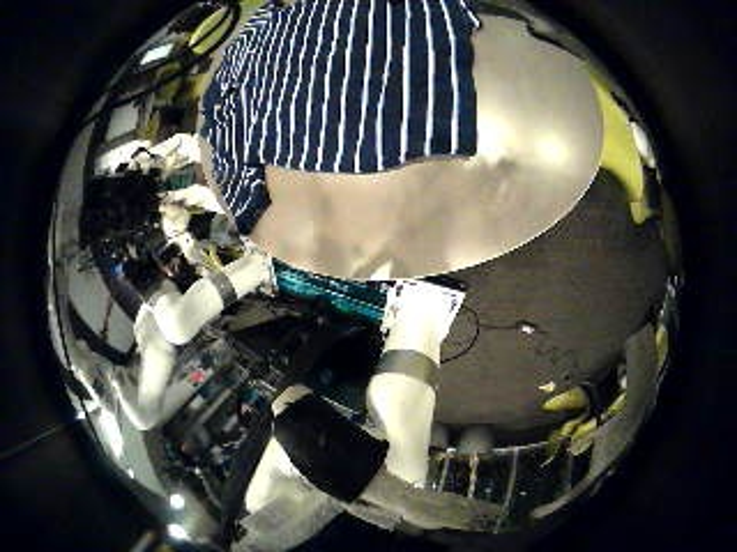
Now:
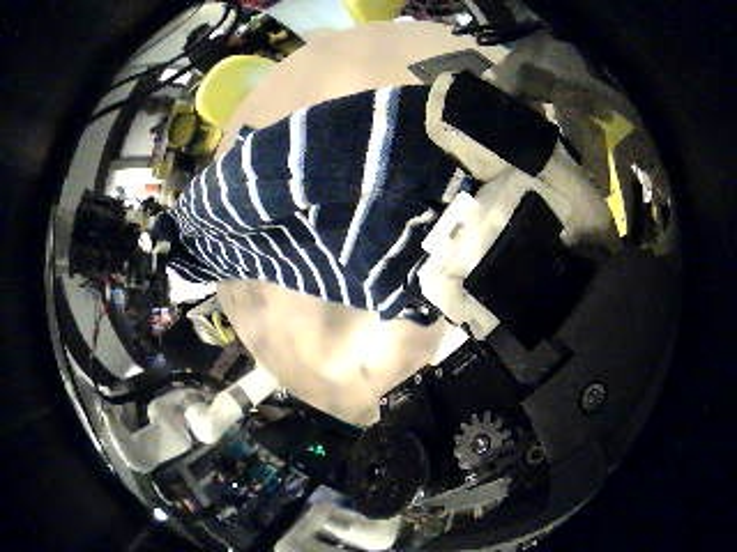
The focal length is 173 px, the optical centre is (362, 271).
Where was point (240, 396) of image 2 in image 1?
[222, 283]
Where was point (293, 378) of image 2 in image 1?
[281, 233]
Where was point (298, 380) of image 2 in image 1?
[286, 233]
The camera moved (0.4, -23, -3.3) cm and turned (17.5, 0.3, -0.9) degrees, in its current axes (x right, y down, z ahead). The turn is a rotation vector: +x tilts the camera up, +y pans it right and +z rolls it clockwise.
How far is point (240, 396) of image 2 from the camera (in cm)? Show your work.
Same point in image 1: (222, 283)
Lens distortion: too large to triangulate
Estimated depth ≈ 35.2 cm
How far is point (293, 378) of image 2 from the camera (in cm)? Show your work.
Same point in image 1: (281, 233)
Lens distortion: too large to triangulate
Estimated depth ≈ 35.2 cm
